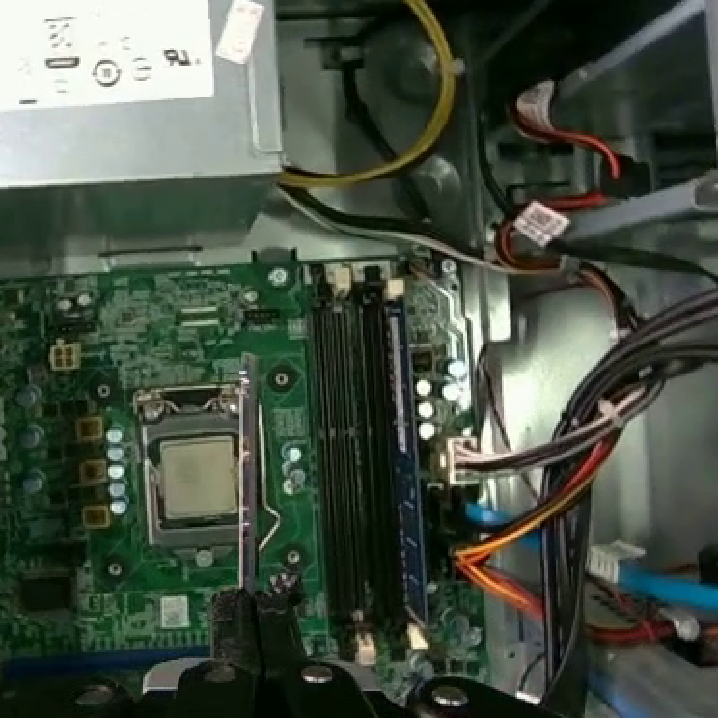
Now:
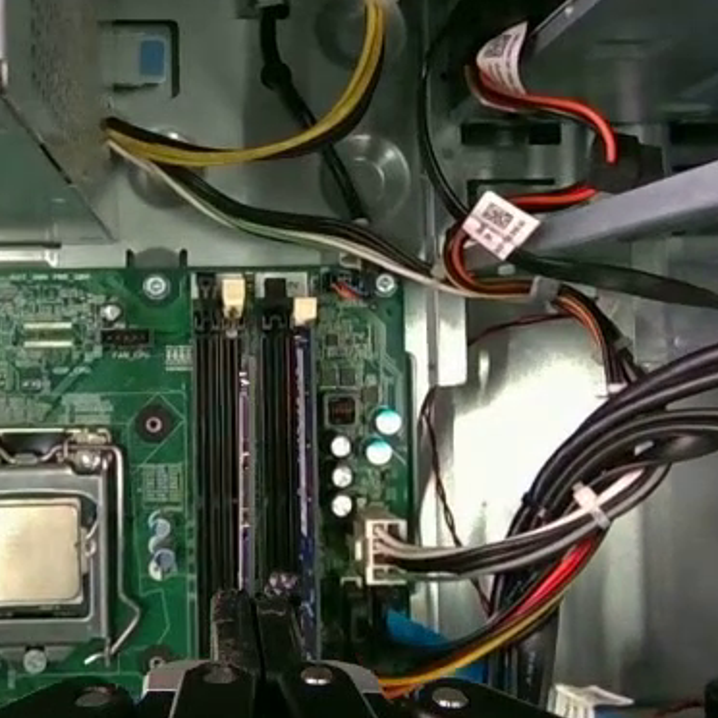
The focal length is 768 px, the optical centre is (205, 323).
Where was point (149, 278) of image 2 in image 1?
[274, 271]
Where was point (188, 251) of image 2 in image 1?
[297, 249]
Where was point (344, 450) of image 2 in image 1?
[426, 390]
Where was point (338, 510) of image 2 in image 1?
[424, 434]
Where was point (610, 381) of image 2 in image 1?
[619, 328]
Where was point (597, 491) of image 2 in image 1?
[614, 403]
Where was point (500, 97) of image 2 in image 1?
[535, 132]
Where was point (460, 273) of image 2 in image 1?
[507, 256]
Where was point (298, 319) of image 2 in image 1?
[390, 295]
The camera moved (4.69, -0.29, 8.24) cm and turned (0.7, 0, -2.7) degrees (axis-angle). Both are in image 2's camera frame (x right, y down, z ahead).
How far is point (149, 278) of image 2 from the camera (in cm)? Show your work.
Match in image 1: (274, 271)
Lens distortion: small
Corrected for the turn = (274, 271) rotated by (-0.7, 0, 2.7) degrees = (276, 284)
Parallax in x = 276 - 149 = 127 px
Pixels from centre = 276 - 205 = 71 px
Depth = (focal length * move right - pixels from centre * move ahead) / parallax = (768 * 4.69 - 71 * 8.24) / 127 = (3601.92 - 585.04) / 127 = 3016.88 / 127 = 23.8 cm
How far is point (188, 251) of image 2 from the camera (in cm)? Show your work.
Match in image 1: (297, 249)
Lens distortion: small
Corrected for the turn = (297, 249) rotated by (-0.7, 0, 2.7) degrees = (300, 263)
Parallax in x = 300 - 188 = 112 px
Pixels from centre = 300 - 205 = 95 px
Depth = (focal length * move right - pixels from centre * move ahead) / parallax = (768 * 4.69 - 95 * 8.24) / 112 = (3601.92 - 782.8) / 112 = 2819.12 / 112 = 25.2 cm
